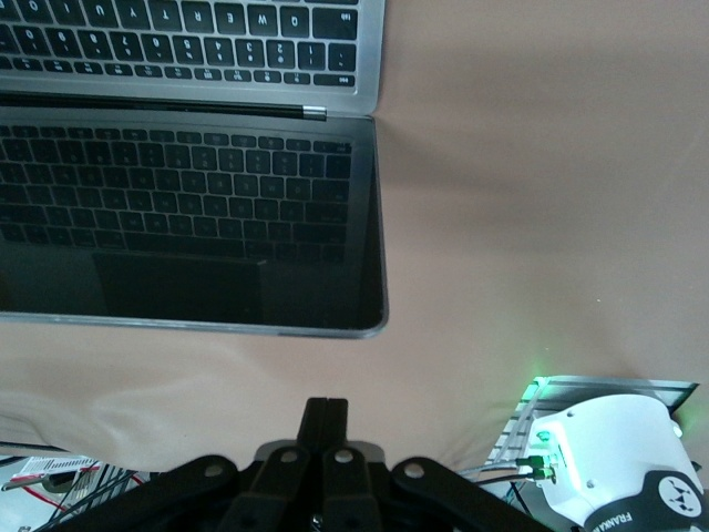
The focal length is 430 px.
range to the spot at pixel 412,262 (inches)	15.0
the spot at pixel 217,81 depth (inches)	10.9
shallower of the spot at pixel 658,279 and the spot at pixel 445,423	spot at pixel 658,279
